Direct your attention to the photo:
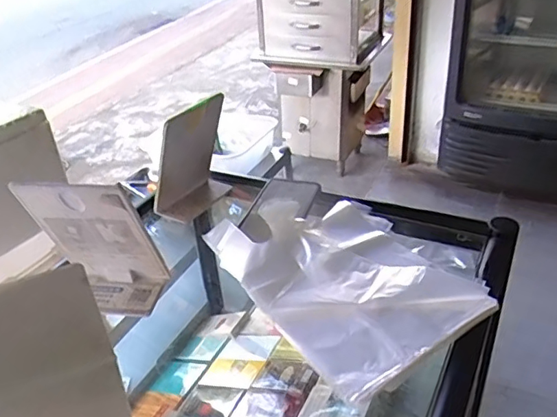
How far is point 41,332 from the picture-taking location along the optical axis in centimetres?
41.3

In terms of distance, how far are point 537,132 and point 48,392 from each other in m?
2.456

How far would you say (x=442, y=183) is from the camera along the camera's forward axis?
2761 mm

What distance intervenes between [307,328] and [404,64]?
2.498 m

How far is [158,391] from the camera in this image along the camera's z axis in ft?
2.746

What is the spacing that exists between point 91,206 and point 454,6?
2.523m

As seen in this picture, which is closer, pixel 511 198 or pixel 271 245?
pixel 271 245

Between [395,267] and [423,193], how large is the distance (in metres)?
2.249

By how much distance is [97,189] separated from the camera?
0.498 metres

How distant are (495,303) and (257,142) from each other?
126.4 cm

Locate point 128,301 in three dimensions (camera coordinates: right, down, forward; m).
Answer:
(-0.165, 0.103, 0.581)

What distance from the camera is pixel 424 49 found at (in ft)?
9.068

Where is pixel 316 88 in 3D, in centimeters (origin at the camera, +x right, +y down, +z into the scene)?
(20.4, -64.2, 283.8)

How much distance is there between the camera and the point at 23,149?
3.026 ft

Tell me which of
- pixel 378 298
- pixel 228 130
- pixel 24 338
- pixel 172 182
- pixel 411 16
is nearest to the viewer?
pixel 24 338

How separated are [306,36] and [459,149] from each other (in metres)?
0.998

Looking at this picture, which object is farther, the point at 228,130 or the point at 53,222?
the point at 228,130

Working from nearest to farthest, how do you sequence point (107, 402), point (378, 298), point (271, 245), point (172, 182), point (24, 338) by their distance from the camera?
point (24, 338), point (107, 402), point (378, 298), point (271, 245), point (172, 182)

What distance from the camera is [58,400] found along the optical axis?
0.457 metres

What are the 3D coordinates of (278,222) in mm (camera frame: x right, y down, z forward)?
(0, 17, 637)

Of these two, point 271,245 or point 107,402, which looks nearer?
point 107,402

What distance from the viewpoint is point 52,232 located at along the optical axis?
56.4 centimetres

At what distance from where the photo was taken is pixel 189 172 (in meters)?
0.726
